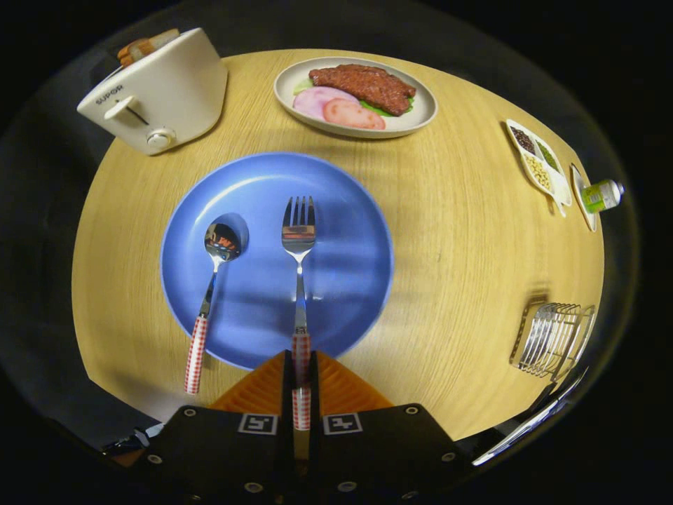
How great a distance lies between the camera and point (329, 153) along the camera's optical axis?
219 mm

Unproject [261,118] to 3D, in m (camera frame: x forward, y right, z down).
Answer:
(0.221, -0.082, -0.187)

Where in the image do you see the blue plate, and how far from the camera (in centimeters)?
(352,280), 19.3 centimeters

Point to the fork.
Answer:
(300,238)

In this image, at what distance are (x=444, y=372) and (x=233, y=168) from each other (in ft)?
1.041

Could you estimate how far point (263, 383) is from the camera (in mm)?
91

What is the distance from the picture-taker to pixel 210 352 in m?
0.158

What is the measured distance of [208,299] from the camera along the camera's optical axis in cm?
16.3

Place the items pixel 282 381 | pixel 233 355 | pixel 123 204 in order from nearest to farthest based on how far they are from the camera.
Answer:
1. pixel 282 381
2. pixel 233 355
3. pixel 123 204

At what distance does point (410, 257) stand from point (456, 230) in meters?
0.064

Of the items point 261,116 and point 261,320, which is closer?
point 261,320

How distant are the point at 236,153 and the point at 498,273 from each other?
32.9 cm

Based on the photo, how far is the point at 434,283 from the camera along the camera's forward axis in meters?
0.208

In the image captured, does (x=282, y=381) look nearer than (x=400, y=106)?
Yes

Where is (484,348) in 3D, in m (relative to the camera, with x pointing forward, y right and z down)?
(0.204, 0.179, 0.123)

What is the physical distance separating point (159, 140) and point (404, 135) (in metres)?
0.277

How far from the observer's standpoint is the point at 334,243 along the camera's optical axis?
197 mm

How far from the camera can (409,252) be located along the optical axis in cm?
20.9

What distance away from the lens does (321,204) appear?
0.199 meters
